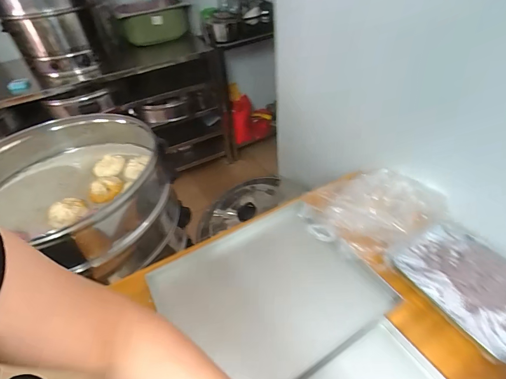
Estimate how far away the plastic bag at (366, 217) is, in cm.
68.3
